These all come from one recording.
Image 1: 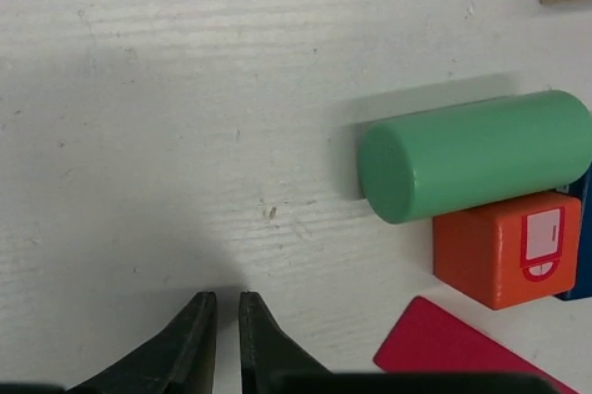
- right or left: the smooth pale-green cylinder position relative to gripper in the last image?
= right
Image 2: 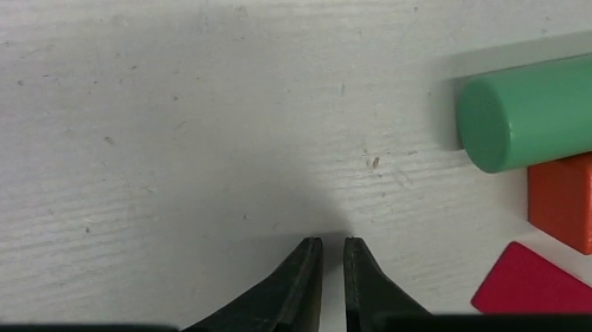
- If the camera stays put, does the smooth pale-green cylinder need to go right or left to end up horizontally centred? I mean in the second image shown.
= left
